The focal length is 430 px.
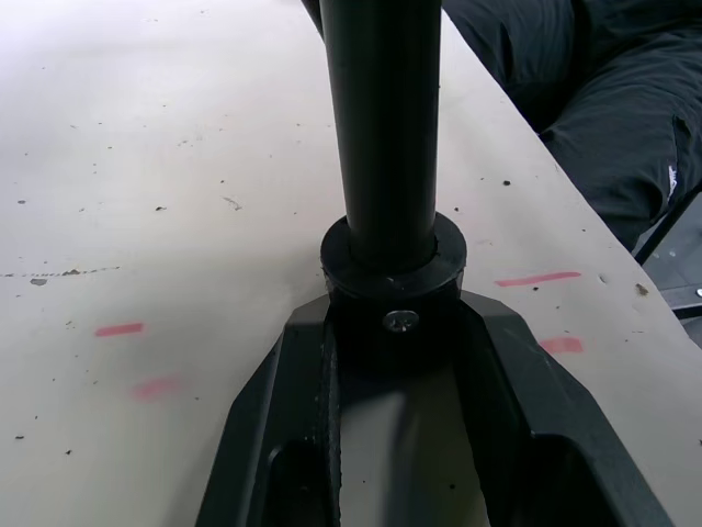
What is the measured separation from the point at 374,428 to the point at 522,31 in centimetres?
65.9

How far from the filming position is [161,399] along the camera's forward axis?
9.3 centimetres

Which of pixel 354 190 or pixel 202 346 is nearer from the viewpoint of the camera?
pixel 354 190

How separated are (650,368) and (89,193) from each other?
16.5 cm

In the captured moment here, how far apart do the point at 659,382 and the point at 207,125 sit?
0.161m

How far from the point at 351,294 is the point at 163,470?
5.0 centimetres

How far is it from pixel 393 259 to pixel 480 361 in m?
0.023

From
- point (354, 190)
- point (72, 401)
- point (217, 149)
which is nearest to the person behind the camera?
point (354, 190)

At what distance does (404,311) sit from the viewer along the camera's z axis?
77 millimetres

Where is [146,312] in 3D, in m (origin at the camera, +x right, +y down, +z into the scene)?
(-0.050, 0.012, 0.108)

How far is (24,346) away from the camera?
0.103 meters

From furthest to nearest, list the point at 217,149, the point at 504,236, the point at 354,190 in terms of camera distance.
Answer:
the point at 217,149 > the point at 504,236 > the point at 354,190

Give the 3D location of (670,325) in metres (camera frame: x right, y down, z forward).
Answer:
(0.079, 0.015, 0.103)

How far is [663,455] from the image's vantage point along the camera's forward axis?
0.269 feet

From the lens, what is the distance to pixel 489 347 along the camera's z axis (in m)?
0.071

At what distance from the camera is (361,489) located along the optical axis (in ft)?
0.263

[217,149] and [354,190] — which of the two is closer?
[354,190]

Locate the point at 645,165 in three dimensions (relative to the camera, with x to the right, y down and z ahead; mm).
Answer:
(308, -100, 436)

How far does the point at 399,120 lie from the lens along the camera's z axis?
0.063 m

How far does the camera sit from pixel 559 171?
145 mm

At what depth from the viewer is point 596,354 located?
97 millimetres

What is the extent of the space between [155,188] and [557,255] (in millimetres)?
125

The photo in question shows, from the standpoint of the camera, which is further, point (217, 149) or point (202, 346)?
point (217, 149)
